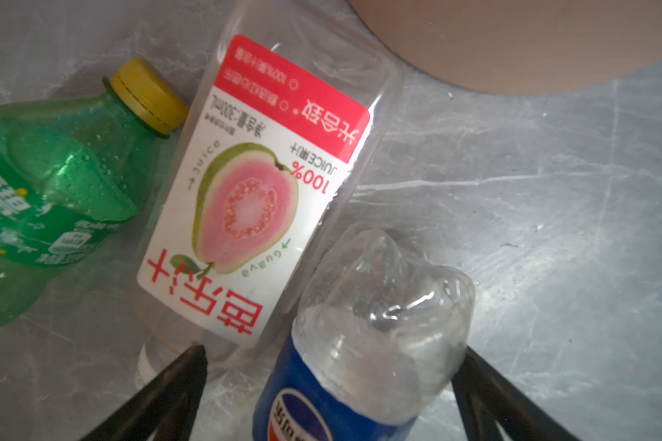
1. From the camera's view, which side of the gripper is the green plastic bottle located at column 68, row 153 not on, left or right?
right
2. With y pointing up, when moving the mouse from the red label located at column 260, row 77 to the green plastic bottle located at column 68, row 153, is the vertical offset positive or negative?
negative
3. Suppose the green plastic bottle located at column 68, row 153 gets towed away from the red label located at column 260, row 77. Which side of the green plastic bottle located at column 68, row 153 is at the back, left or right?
right
